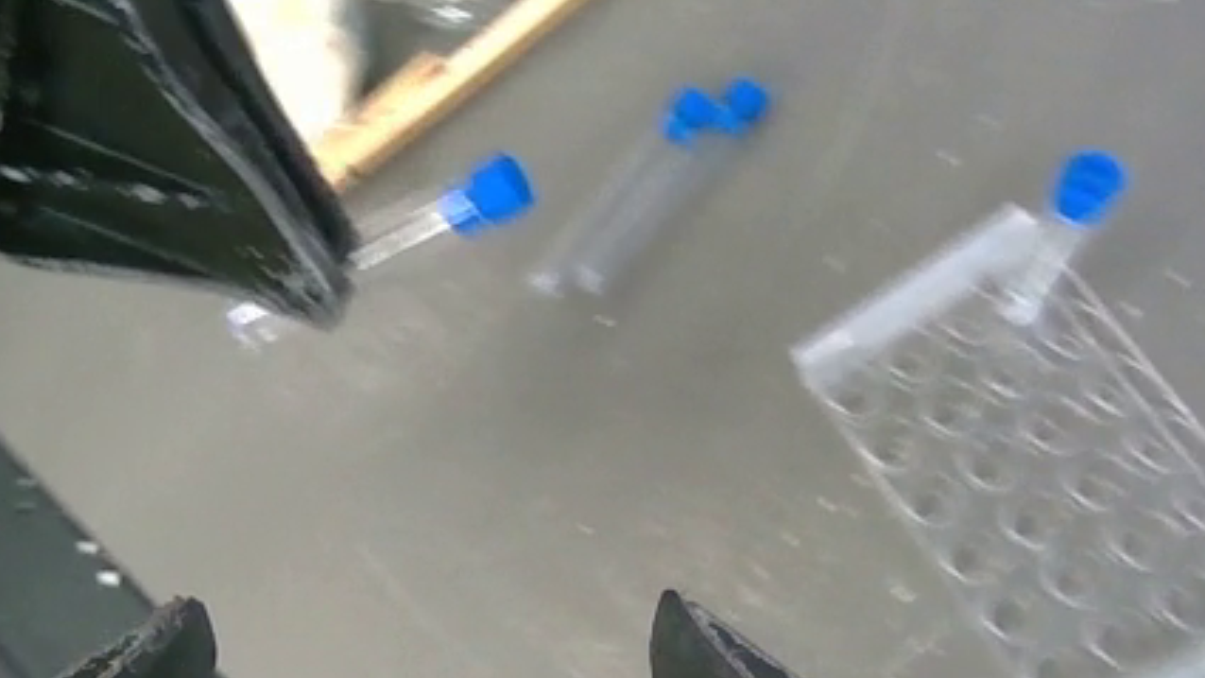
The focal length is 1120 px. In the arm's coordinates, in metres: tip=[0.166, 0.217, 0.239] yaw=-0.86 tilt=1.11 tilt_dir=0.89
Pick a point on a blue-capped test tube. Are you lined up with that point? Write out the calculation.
Blue-capped test tube: pixel (494, 194)
Where the gripper would land if lowered straight down: (683, 669)
Error right in the image ≈ -0.011 m
Error up in the image ≈ 0.093 m
Image right, in the arm's axes = (cos(yaw), sin(yaw)) = (cos(-0.86), sin(-0.86)) = (0.652, -0.758)
Image up, in the arm's axes = (-sin(yaw), cos(yaw)) = (0.758, 0.652)
Move = error right × image right + error up × image up = -0.011 × (0.652, -0.758) + 0.093 × (0.758, 0.652) = (0.063, 0.069) m
New position = tip + move = (0.166, 0.217) + (0.063, 0.069) = (0.229, 0.286) m
Distance to move = √(0.063² + 0.069²) = 0.093 m
Lined up (within 0.02 m)? 0.093 ≥ 0.02, so no
